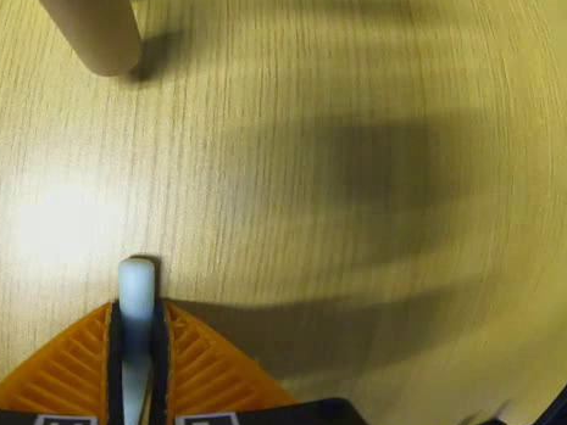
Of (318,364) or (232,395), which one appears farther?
(318,364)

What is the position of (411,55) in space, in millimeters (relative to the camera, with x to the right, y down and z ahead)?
(64, -74, 159)

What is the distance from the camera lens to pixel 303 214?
0.15m

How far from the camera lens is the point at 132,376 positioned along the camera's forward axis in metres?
0.12

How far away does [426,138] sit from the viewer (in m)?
0.16

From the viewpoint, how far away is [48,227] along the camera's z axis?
12.8 cm

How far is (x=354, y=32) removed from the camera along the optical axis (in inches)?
5.97

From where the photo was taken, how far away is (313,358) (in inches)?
6.19

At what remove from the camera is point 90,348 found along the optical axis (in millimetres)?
101

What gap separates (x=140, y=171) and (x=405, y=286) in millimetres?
124

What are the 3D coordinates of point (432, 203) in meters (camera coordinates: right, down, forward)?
(0.067, -0.001, 0.164)

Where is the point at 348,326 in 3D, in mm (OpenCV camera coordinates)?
(31, 55, 159)

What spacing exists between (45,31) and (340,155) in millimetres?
135

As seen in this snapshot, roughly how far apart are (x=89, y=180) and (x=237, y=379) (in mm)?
95

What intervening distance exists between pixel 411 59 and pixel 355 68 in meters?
0.03

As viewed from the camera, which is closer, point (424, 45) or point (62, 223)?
point (62, 223)

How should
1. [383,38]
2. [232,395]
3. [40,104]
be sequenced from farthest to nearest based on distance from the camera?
[383,38] > [40,104] > [232,395]

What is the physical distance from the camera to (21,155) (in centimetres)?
12.3

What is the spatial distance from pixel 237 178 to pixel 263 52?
0.188 ft

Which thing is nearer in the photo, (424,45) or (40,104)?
(40,104)

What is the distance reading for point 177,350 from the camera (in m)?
0.11

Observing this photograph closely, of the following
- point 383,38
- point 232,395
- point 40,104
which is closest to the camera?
point 232,395

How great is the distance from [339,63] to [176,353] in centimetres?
13.4
